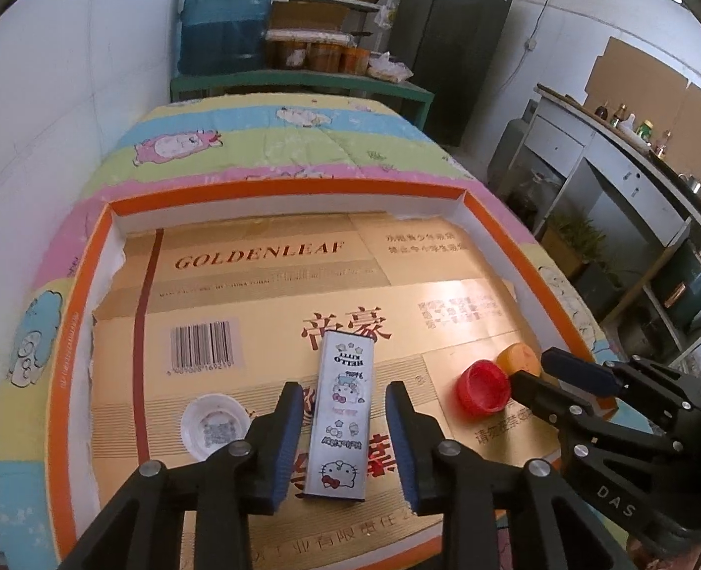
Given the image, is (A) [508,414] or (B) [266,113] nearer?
(A) [508,414]

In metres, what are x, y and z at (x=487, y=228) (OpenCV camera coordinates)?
(0.118, -0.051, 0.242)

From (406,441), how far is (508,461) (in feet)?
0.322

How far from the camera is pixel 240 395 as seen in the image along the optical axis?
0.125m

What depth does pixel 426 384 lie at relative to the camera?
15.1 cm

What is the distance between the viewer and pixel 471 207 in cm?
25.6

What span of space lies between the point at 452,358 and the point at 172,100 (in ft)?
2.988

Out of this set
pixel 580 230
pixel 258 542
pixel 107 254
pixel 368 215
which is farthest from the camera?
pixel 580 230

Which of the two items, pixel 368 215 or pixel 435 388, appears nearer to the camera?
pixel 435 388

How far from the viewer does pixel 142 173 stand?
25.1 cm

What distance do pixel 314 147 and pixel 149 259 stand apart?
9.29 inches

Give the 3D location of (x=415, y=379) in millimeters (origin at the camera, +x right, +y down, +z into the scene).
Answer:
(34, 49, 151)

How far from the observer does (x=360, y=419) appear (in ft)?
0.395

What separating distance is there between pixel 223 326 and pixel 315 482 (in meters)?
0.088

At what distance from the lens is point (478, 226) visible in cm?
25.1

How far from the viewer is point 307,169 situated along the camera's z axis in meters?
0.289

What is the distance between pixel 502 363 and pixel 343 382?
0.338ft

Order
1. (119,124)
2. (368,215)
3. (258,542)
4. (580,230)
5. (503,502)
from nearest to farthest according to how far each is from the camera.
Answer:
1. (503,502)
2. (258,542)
3. (368,215)
4. (119,124)
5. (580,230)

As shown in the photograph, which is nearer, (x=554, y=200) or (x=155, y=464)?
(x=155, y=464)

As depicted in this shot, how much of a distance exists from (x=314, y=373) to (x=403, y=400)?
0.053m

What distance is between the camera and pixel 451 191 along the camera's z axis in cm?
25.8

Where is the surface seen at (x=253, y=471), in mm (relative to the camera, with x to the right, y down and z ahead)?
(-26, 50, 68)

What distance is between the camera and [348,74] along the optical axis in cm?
79.9
